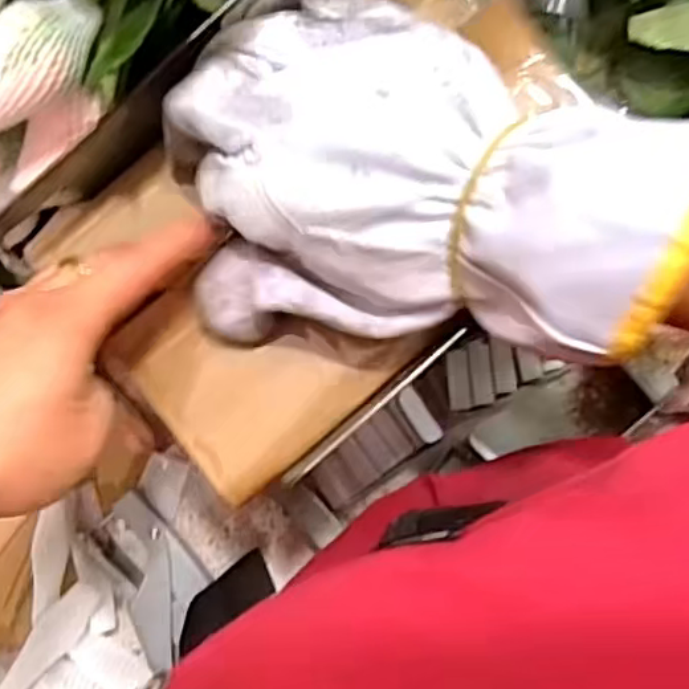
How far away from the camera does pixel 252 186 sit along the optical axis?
285mm

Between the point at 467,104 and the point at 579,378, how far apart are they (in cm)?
26.3

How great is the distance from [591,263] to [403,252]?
6.1cm

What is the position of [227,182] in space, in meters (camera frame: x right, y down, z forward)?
(-0.043, -0.056, 0.292)

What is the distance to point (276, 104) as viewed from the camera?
279 millimetres

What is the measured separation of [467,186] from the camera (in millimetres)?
279

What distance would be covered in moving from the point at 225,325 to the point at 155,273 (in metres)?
0.04

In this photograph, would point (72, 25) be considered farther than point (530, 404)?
No

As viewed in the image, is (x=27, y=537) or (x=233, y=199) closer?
(x=233, y=199)

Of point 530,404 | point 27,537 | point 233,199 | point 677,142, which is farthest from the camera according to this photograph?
point 530,404

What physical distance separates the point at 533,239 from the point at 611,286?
27 millimetres

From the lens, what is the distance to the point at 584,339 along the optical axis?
269 mm

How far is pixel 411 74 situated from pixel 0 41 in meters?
0.14

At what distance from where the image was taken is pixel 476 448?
48.2 centimetres

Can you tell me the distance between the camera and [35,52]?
11.22 inches

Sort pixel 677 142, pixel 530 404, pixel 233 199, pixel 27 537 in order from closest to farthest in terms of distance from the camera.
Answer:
pixel 677 142
pixel 233 199
pixel 27 537
pixel 530 404

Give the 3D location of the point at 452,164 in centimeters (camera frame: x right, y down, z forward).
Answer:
(3.4, -5.6, 28.0)

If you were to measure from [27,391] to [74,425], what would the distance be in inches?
0.86

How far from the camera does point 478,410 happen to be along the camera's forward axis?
492mm

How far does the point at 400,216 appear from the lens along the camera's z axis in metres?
0.28

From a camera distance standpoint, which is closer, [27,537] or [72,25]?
[72,25]

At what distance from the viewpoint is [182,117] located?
0.968 feet

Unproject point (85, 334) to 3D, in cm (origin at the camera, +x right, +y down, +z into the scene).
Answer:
(-9.2, -0.3, 27.6)
